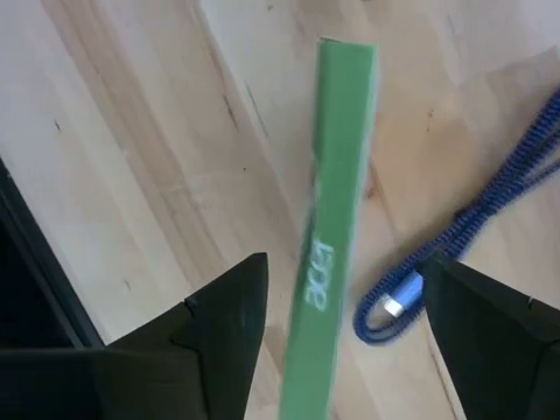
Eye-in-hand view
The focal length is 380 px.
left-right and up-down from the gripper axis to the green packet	0 cm to the left / 6 cm up
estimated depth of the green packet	9 cm
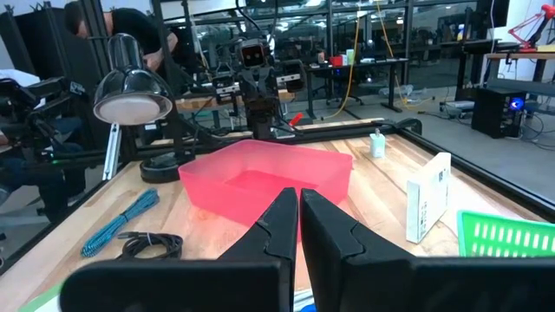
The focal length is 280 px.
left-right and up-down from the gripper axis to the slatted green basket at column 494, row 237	22 cm to the right / 13 cm down
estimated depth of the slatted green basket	29 cm
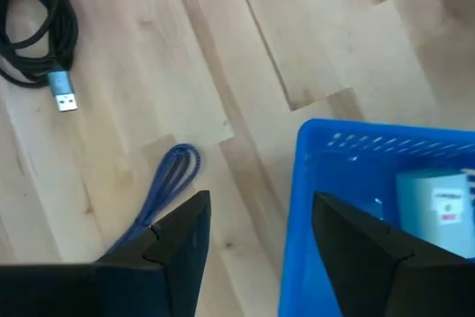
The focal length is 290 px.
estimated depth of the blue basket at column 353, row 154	19 cm
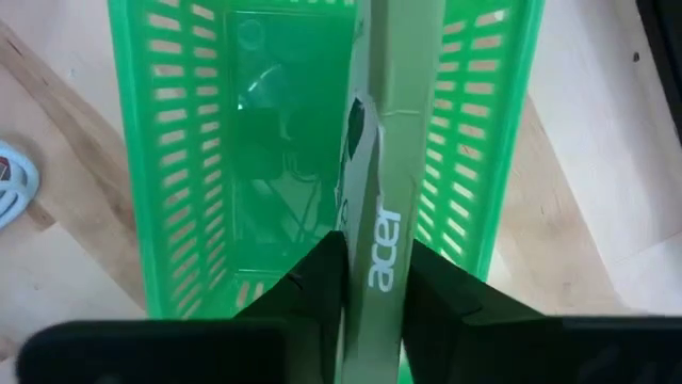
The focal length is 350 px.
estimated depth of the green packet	5 cm
